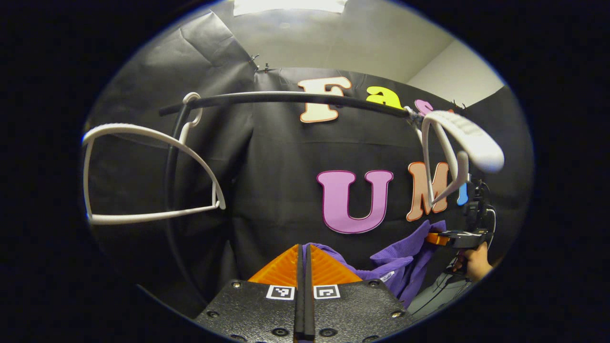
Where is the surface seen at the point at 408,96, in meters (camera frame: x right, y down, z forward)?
(0.648, -0.550, 0.669)

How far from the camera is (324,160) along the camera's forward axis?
22.60 inches

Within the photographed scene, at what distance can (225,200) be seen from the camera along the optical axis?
462mm

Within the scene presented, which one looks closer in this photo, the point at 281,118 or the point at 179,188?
the point at 179,188

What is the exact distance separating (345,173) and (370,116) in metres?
0.337

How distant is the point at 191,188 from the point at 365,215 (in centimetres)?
58.4

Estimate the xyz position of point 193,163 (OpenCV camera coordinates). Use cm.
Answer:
(-27.6, -3.0, 30.6)

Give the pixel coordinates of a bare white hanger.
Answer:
(476,143)

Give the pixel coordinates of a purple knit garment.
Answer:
(405, 259)

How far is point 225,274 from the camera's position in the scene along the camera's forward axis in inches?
14.62

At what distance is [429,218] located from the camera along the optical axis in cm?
51.3

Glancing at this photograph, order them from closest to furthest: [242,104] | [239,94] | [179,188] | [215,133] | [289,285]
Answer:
[289,285] < [239,94] < [179,188] < [215,133] < [242,104]

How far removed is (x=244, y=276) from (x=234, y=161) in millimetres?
515

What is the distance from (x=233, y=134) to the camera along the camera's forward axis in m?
0.465

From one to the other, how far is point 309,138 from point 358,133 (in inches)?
8.13

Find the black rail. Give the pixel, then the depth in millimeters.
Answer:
(285,97), 176 millimeters

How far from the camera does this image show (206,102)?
6.13 inches

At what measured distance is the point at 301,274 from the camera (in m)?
0.084

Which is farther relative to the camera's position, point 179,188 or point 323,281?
point 179,188

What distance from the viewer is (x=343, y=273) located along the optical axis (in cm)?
8.3
